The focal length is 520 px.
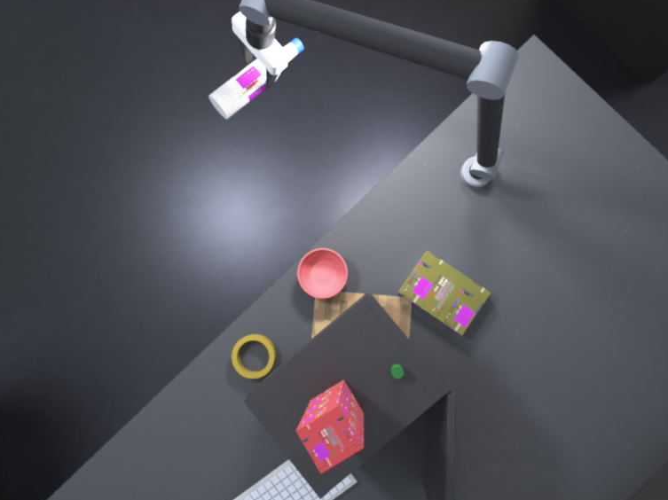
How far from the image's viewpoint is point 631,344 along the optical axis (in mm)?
1184

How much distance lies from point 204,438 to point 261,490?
179 mm

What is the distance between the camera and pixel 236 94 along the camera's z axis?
108.3cm

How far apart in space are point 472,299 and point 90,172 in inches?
64.40

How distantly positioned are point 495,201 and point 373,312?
19.76 inches

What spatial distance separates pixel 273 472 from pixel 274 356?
0.864ft

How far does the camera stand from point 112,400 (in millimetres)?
2019

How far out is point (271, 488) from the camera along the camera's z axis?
1196 mm

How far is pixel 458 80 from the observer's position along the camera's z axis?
2028mm

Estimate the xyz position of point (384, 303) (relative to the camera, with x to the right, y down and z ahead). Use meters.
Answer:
(0.119, 0.126, 1.221)

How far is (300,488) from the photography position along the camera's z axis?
1.192m

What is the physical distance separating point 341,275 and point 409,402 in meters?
0.402

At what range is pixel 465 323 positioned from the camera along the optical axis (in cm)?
117.6

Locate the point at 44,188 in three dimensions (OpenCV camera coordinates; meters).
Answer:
(-1.165, -0.248, 2.097)

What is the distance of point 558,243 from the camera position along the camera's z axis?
3.970ft

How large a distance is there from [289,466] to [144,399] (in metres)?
1.037

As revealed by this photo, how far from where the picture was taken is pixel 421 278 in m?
1.188

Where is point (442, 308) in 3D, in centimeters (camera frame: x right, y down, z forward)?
(24.6, 13.4, 118.1)
